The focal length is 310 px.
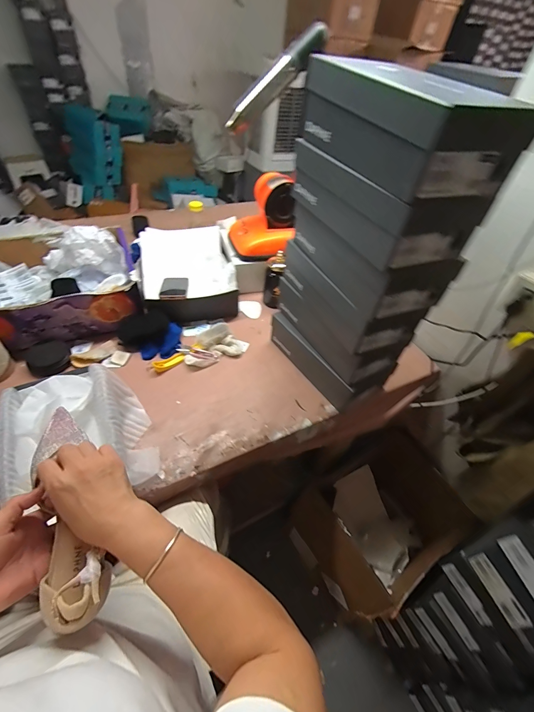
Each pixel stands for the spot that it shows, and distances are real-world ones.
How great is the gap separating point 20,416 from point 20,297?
0.448 meters

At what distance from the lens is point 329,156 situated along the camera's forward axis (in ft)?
1.977

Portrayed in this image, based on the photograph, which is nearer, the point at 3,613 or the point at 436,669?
the point at 3,613

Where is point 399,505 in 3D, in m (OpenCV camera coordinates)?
(0.487, 0.550, 1.153)

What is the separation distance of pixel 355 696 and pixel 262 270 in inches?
49.57

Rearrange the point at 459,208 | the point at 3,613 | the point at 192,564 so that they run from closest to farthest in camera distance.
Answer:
1. the point at 192,564
2. the point at 459,208
3. the point at 3,613

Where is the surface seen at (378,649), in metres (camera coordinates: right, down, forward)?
(0.342, 0.903, 0.962)

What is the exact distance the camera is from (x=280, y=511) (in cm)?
110.8

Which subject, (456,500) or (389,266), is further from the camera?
(456,500)

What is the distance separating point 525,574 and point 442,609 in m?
0.301

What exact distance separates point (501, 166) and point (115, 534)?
2.048 feet

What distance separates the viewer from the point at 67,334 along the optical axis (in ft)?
2.543

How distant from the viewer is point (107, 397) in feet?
1.991

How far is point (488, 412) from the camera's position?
694 millimetres

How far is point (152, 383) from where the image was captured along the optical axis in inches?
29.70

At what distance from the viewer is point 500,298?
0.663 metres

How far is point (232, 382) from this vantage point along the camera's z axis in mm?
775

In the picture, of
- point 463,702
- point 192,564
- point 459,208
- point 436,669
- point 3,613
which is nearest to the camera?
point 192,564

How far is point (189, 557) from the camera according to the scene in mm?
324

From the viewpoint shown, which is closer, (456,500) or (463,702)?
(463,702)

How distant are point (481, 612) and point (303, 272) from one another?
0.790 m

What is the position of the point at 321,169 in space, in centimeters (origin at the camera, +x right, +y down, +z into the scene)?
(10.8, -37.2, 62.3)

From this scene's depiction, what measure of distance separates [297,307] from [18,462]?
671 mm
